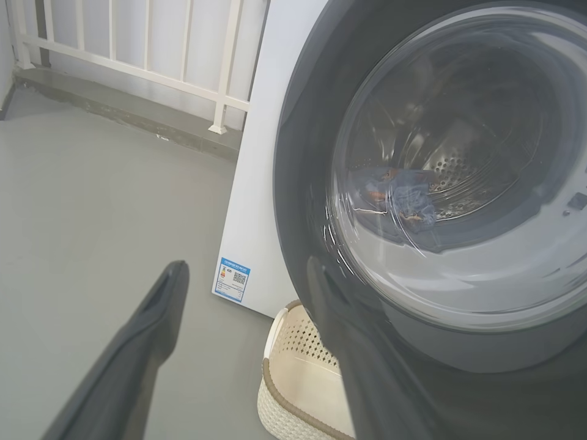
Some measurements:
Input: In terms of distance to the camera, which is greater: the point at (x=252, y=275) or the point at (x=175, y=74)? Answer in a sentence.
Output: That would be the point at (x=175, y=74).
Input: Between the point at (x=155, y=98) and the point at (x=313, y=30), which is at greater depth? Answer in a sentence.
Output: The point at (x=155, y=98) is deeper.
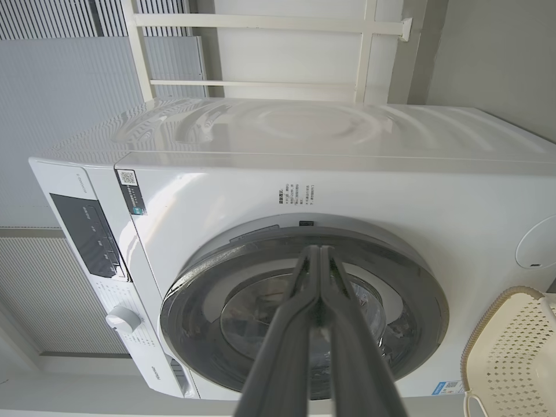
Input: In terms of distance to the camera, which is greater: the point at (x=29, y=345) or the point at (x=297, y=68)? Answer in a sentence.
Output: That would be the point at (x=29, y=345).
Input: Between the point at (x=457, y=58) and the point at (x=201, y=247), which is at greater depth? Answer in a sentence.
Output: The point at (x=457, y=58) is deeper.
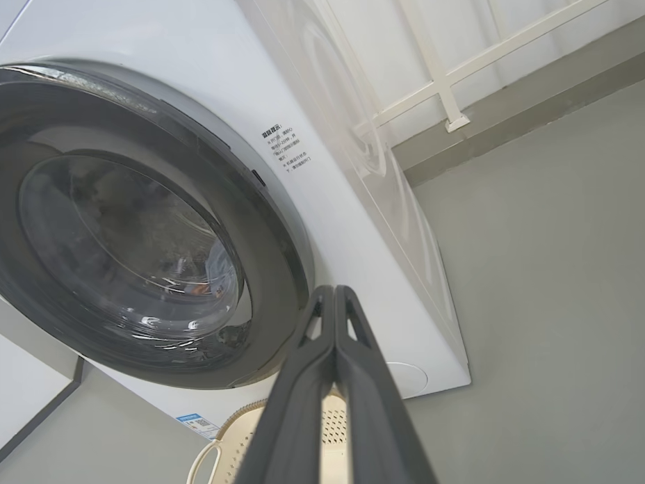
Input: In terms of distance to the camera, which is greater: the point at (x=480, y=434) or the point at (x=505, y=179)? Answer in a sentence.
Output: That would be the point at (x=505, y=179).
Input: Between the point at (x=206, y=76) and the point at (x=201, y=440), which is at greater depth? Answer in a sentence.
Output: The point at (x=201, y=440) is deeper.
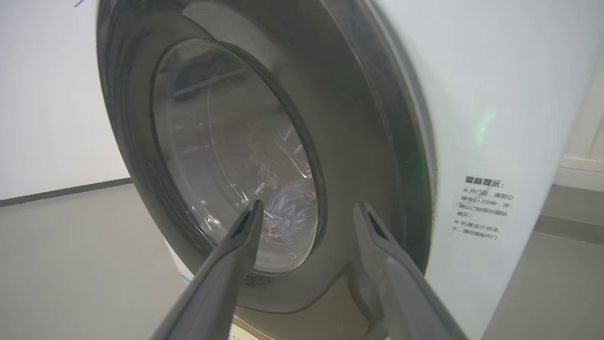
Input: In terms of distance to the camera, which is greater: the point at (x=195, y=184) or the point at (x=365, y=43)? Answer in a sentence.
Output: That would be the point at (x=195, y=184).
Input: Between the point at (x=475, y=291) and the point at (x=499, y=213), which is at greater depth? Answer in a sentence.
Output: The point at (x=475, y=291) is deeper.
